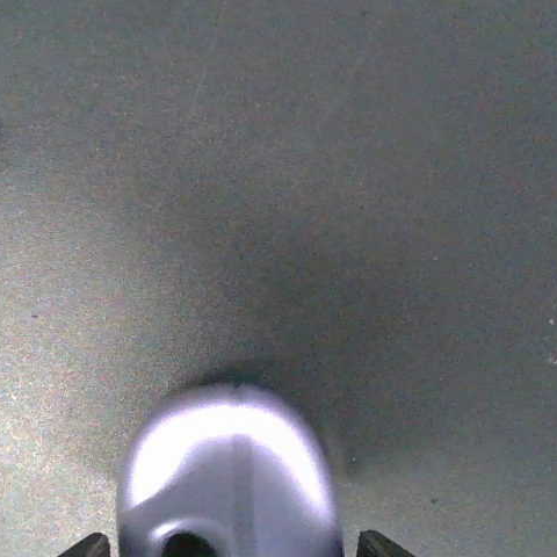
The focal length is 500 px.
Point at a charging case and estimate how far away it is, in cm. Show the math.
Location: (231, 470)
Opposite edges: (121, 468), (328, 468)
Size in the image = 328 − 121 = 207 px
Real size ≈ 4.6 cm
Depth = focal length × real size ÷ size in the image = 500 × 4.6 ÷ 207 = 11.1 cm
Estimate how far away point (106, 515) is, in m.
0.129
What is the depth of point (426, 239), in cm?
12.6
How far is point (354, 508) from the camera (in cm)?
13.0
